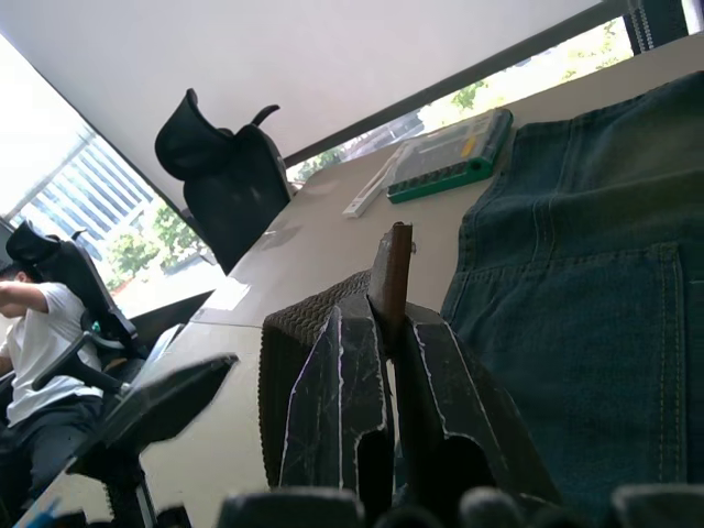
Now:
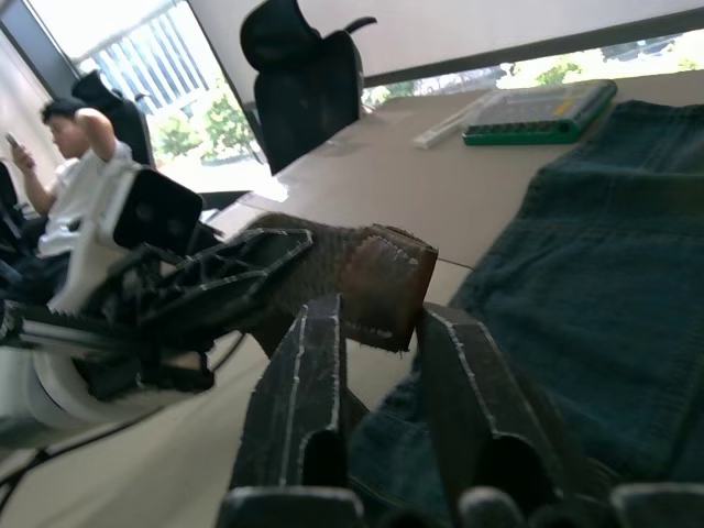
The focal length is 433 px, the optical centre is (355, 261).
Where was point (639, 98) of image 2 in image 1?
[534, 120]
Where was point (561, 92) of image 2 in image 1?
[464, 131]
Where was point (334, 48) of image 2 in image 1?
[248, 142]
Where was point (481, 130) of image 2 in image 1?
[401, 187]
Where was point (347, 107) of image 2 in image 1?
[276, 191]
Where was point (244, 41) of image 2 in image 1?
[161, 158]
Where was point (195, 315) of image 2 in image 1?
out of view
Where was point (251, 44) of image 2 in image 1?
[168, 158]
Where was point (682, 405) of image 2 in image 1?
[676, 456]
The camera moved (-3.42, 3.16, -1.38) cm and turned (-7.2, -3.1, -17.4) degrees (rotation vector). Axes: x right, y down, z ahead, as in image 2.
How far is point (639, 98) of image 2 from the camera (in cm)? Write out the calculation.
Same point in image 1: (534, 120)
Lens distortion: small
Without the rotation = (534, 120) rotated by (7.2, 3.1, 17.4) degrees = (616, 122)
Parallax in y = 122 - 98 = 24 px
Pixels from centre = 122 - 261 = -139 px
Depth = (focal length × move down - pixels from centre × move ahead) / parallax = (433 × 3.16 - (-139) × (-1.38)) / 24 = (1368.28 - 191.82) / 24 = 1176.46 / 24 = 49.0 cm
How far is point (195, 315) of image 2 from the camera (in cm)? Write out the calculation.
Same point in image 1: out of view, so can't triangulate
Estimated depth ≈ 15.6 cm
